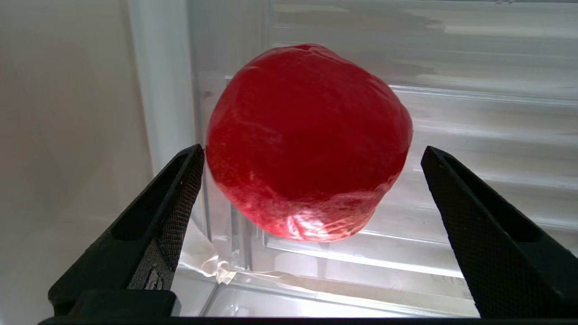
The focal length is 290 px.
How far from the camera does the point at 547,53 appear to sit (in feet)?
0.478

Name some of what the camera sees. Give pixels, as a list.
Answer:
- smooth red apple (307, 140)
- clear fridge drawer (478, 136)

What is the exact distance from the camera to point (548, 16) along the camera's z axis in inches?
5.50

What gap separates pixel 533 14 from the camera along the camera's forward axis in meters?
0.140

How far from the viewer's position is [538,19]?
0.461 ft
